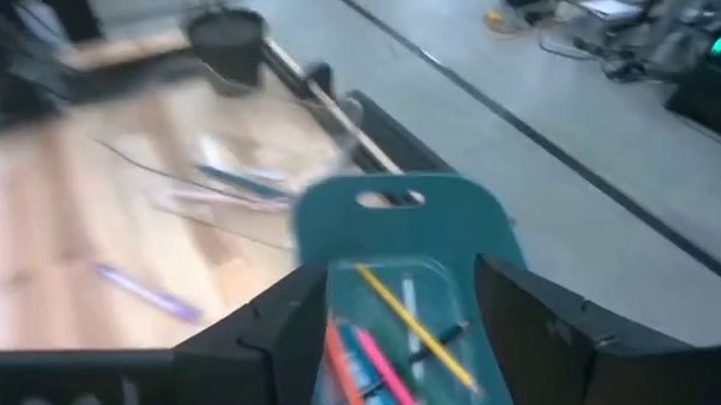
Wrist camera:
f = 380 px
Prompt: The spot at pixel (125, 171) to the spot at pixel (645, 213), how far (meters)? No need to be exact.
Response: 1.9 m.

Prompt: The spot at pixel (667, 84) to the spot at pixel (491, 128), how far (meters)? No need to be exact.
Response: 1.3 m.

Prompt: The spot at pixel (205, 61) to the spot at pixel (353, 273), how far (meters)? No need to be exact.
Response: 0.4 m.

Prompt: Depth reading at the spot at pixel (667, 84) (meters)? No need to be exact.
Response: 2.4 m.

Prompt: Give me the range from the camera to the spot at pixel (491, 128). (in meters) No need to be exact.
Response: 2.0 m.

